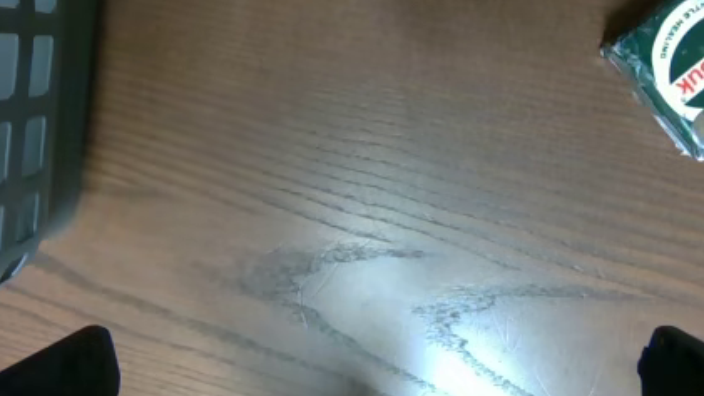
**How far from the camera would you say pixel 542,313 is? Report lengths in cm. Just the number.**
27.1

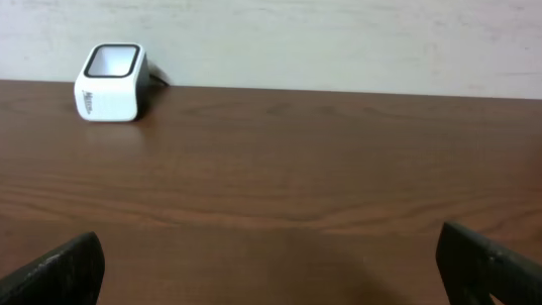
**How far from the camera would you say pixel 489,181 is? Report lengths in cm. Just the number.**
40.1

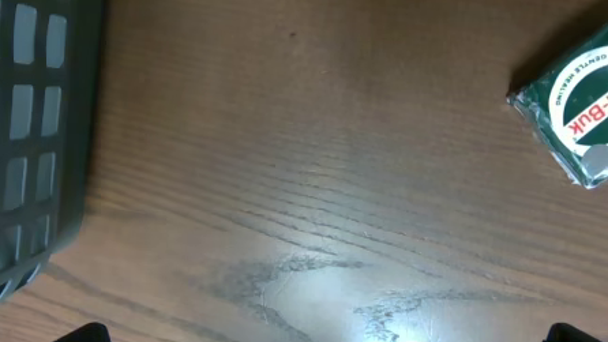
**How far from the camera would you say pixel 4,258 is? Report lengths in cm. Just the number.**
22.7

